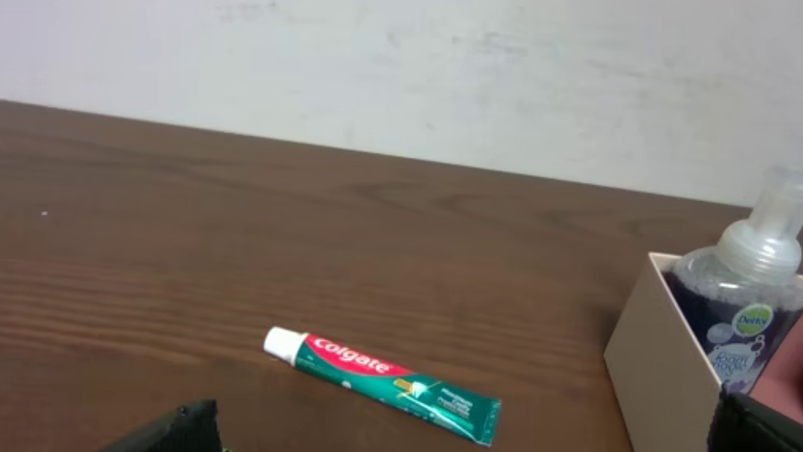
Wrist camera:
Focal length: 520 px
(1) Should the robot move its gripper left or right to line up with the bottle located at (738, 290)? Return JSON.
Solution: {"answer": "right"}
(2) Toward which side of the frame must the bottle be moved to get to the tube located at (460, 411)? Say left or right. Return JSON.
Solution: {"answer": "left"}
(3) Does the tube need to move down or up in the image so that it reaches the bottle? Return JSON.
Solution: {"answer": "up"}
